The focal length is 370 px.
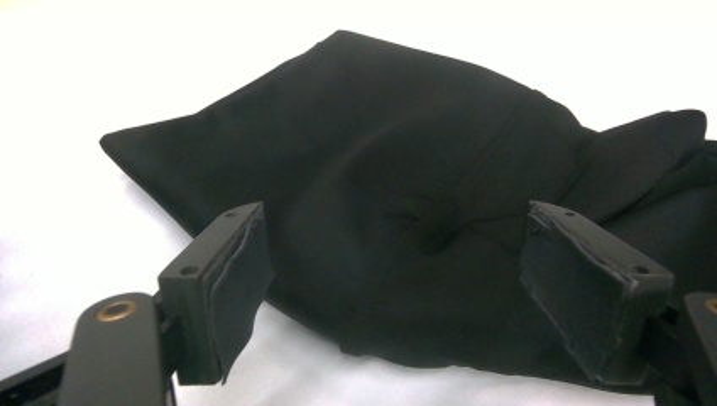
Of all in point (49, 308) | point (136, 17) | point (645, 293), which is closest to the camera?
point (645, 293)

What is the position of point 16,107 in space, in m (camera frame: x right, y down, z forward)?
(-0.159, -0.044, 0.169)

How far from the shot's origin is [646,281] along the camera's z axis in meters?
0.06

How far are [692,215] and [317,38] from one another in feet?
0.78

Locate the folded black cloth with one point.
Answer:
[381,153]

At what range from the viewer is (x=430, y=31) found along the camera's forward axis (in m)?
0.26

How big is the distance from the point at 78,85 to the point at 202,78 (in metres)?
0.06

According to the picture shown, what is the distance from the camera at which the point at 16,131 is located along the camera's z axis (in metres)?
0.16

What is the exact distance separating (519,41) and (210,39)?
216 mm

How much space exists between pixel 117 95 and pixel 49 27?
6.9 centimetres

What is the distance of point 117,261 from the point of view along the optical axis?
13.9 centimetres

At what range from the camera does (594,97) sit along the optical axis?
24.8cm

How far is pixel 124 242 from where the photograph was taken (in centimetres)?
14.3

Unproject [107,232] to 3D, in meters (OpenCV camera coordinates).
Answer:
(-0.100, 0.012, 0.144)

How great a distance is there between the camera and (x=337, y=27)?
0.798ft

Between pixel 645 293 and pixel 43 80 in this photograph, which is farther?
pixel 43 80

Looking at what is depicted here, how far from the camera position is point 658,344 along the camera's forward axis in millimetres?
65

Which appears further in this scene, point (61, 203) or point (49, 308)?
point (61, 203)
